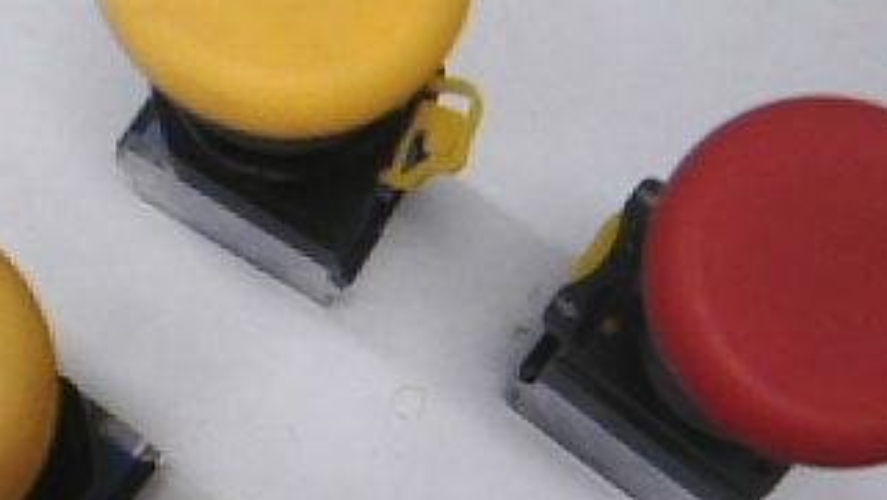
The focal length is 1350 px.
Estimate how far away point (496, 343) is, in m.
0.206
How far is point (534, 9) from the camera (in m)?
0.215
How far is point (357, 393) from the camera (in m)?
0.202
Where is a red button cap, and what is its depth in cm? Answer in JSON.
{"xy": [827, 247], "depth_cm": 13.5}
